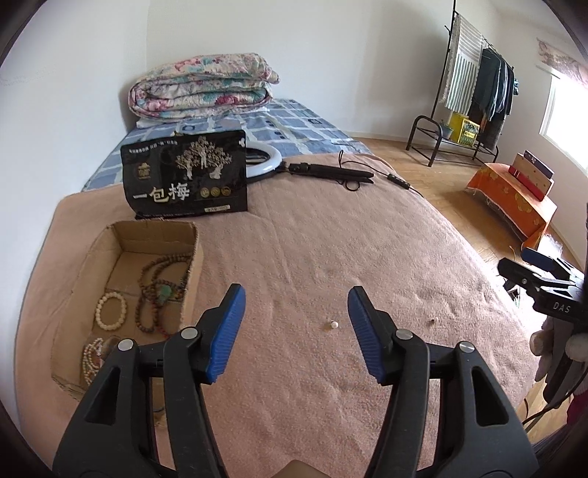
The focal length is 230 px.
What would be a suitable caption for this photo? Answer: A gripper reaches over a bed-like surface holding a box of beaded jewelry and a black bag.
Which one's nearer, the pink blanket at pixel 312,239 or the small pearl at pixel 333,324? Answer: small pearl
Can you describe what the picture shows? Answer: Black gripper jaws with blue tips hover over a pinkish-brown cloth with a box of beaded bracelets, a black printed bag and a couple of tiny items on it, with a folded floral quilt, a clothes rack and another gripper in the room around it.
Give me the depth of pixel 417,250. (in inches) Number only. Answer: 15.0
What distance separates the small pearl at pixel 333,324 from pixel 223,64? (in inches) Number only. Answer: 42.8
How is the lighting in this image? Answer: Bright and even, with daylight from a window.
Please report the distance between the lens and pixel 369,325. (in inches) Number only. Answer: 3.2
